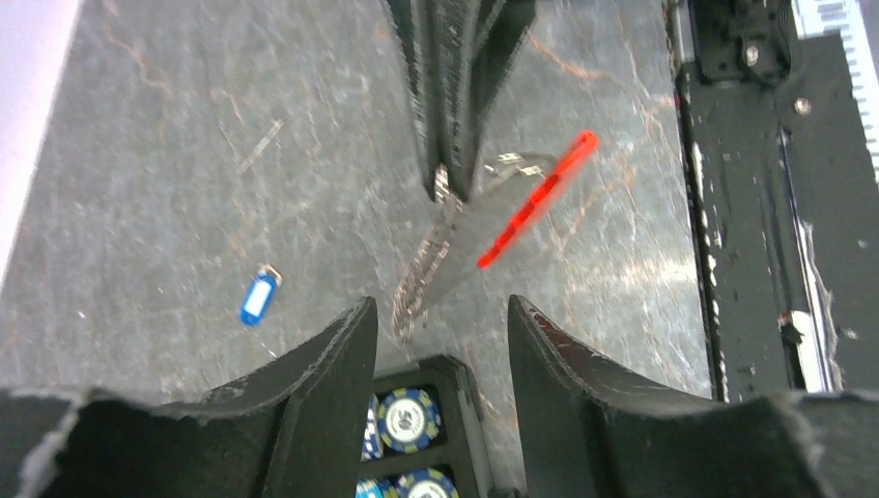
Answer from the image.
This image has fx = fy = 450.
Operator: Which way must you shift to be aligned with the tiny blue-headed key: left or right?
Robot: left
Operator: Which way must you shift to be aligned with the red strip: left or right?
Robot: right
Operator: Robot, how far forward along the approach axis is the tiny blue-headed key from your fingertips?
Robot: 15.8 centimetres
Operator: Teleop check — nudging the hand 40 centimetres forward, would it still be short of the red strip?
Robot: no
